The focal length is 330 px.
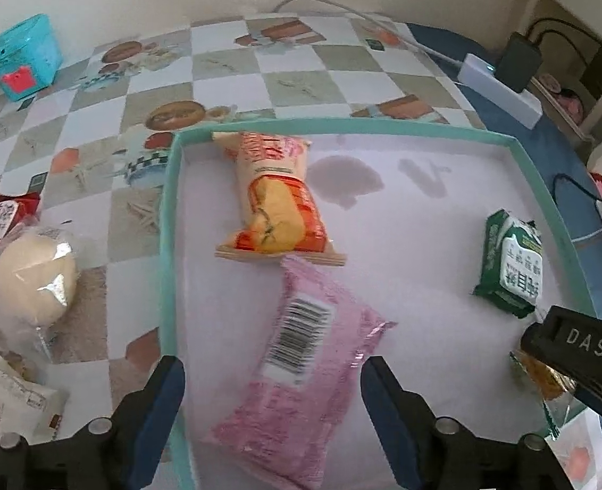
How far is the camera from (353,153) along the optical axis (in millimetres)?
241

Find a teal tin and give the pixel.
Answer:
[21, 56]

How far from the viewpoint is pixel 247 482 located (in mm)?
133

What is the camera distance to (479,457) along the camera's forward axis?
6.2 cm

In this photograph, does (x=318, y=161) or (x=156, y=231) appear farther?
(x=318, y=161)

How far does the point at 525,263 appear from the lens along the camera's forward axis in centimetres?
18.4

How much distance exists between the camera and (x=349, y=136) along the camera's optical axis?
233 mm

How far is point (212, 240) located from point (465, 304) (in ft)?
0.548

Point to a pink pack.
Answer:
[298,386]

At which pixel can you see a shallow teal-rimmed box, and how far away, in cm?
[167, 243], 16.5 cm

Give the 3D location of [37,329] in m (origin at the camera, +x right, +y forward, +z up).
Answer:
(-0.169, 0.155, -0.050)

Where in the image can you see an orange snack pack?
[278,195]

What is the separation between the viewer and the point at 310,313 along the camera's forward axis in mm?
142

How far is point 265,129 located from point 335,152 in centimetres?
5.6

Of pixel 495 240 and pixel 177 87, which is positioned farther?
pixel 177 87

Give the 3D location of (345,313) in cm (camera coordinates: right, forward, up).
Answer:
(2.1, 14.6, -3.1)

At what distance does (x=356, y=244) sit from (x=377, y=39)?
0.311 m

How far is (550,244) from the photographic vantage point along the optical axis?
8.69 inches

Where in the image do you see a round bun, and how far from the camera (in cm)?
[34, 278], 13.7 cm

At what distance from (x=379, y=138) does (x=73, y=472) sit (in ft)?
0.853

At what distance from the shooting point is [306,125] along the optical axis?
0.220 meters

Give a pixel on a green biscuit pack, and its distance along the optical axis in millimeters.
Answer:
(509, 267), 180 millimeters

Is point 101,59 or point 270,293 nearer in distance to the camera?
point 270,293
